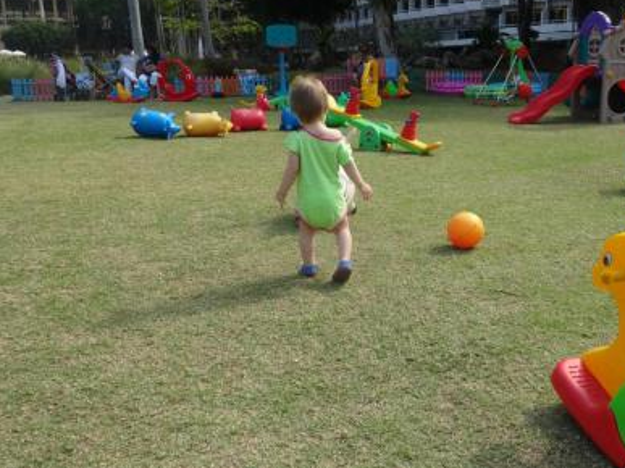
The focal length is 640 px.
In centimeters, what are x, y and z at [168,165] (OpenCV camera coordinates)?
(-207, -100, 957)

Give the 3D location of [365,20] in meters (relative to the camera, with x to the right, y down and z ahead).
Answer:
(6.01, -23.84, 71.29)

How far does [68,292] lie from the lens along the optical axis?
450 cm

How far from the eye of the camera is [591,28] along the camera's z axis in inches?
597

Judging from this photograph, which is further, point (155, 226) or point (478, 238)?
point (155, 226)

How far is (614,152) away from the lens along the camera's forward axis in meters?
10.0

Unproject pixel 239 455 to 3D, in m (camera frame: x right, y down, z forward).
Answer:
(-0.28, 0.88, 2.55)

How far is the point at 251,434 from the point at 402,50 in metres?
37.4

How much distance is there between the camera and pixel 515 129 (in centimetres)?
1350

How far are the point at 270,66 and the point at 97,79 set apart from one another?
7.89m

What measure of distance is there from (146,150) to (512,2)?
53.5 m

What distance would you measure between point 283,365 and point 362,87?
17.4m

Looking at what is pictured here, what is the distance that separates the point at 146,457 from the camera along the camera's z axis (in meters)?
2.57

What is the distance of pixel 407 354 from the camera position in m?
3.33

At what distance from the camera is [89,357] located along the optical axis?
351cm

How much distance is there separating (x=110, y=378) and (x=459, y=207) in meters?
4.30

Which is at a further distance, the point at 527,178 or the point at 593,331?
the point at 527,178

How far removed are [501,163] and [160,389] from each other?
7.25 metres

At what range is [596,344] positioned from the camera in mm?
3305

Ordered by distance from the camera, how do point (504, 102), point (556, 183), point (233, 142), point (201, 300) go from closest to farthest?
point (201, 300) < point (556, 183) < point (233, 142) < point (504, 102)

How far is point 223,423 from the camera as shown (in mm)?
2785

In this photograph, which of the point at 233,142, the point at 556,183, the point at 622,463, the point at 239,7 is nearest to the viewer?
the point at 622,463
